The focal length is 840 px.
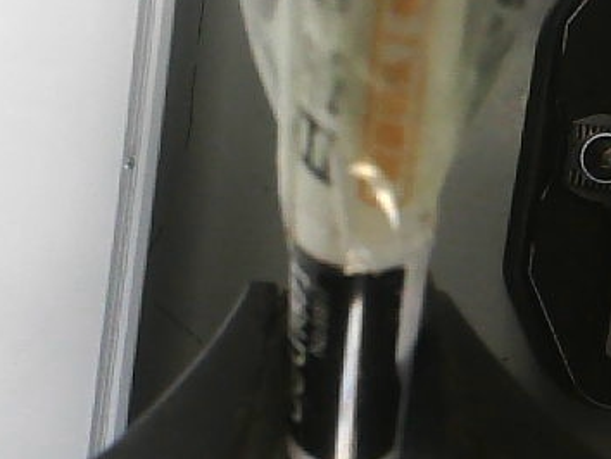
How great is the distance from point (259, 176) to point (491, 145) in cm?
28.7

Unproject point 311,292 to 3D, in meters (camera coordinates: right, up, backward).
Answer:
(0.001, -0.007, -0.100)

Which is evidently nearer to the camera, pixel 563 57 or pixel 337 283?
pixel 337 283

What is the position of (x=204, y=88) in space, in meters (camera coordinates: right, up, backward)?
(-0.126, 0.176, -1.055)

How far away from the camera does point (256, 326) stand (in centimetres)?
10.8

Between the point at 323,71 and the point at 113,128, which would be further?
the point at 113,128

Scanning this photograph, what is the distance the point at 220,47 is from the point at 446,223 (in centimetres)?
35.5

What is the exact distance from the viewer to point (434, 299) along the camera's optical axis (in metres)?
0.111

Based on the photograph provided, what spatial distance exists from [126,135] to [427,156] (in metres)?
0.293

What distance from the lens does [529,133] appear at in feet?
3.189

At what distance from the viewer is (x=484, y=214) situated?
1019 millimetres

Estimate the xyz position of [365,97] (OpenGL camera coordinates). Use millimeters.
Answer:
(6, 13, -84)

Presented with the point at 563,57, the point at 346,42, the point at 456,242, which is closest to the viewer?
the point at 346,42

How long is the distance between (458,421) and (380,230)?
21 mm

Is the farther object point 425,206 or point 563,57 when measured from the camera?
point 563,57

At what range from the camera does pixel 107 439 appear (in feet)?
1.259

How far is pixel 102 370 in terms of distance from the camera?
1.242 feet

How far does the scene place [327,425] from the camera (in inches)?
4.19

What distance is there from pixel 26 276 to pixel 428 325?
0.863 ft

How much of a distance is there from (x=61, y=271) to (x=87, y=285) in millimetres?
15

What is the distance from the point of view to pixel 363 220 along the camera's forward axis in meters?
0.092

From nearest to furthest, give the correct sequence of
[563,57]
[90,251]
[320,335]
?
1. [320,335]
2. [90,251]
3. [563,57]

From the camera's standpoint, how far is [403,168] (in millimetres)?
89
